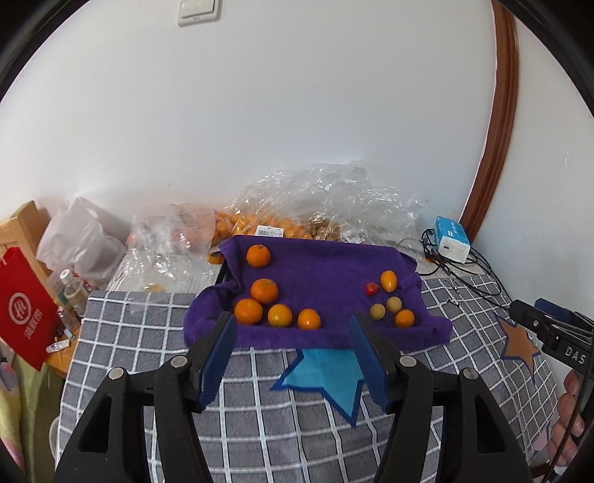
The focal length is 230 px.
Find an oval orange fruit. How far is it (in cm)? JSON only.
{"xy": [264, 291], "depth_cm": 32.9}
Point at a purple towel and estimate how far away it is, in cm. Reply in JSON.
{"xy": [325, 277], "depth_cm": 40.3}
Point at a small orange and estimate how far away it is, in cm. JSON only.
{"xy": [248, 312], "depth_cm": 29.5}
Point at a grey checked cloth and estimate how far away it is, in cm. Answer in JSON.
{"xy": [256, 433], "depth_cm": 19.2}
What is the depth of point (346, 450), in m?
0.179
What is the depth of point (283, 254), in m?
0.431
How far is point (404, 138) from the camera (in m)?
0.454
